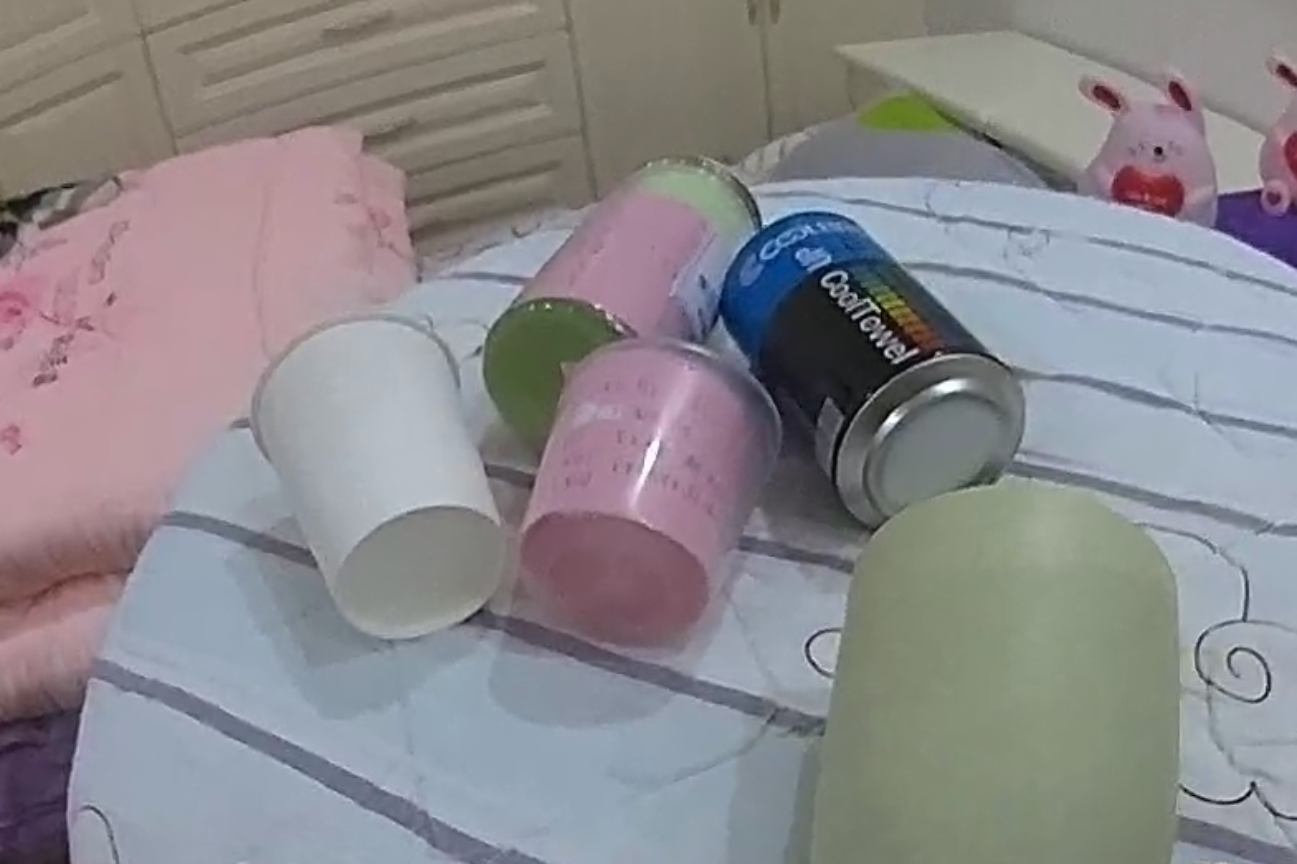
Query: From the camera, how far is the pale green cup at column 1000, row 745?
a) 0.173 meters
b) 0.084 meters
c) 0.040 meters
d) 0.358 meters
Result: a)
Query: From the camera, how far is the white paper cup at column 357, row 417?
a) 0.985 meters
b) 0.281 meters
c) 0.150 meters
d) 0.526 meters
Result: b)
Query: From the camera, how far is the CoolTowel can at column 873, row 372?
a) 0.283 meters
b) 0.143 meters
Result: a)
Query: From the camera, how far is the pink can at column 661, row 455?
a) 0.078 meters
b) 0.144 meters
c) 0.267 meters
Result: c)
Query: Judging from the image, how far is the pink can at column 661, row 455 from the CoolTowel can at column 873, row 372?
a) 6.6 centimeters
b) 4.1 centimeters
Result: a)
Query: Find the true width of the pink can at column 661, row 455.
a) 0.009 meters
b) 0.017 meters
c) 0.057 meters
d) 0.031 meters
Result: c)
